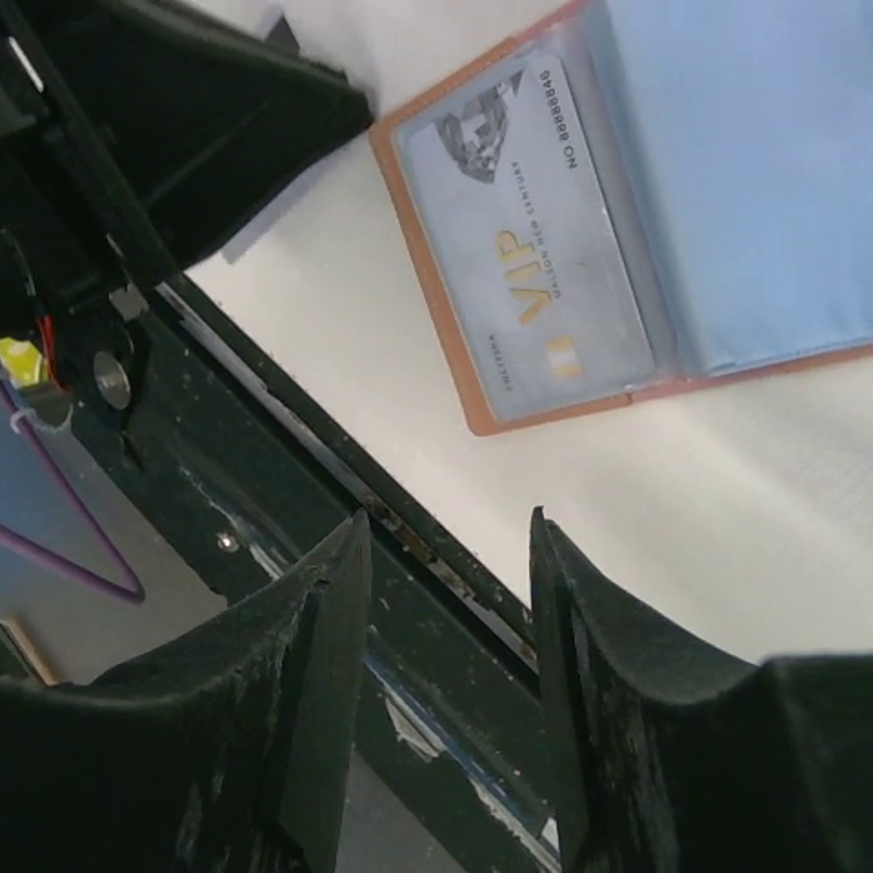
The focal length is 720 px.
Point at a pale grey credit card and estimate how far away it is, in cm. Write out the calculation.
Pixel: (499, 168)
Opposite edges: (472, 84), (576, 402)
Apparent span = √((576 − 472)² + (402 − 84)²) = 335 px
Physical span ≈ 9.2 cm
Distance from the camera = focal length × physical span / apparent span = 720 × 9.2 / 335 = 19.8 cm
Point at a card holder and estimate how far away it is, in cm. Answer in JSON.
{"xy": [786, 213], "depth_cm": 15.9}
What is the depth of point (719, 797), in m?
0.046
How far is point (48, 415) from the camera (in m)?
0.426
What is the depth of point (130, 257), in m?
0.180
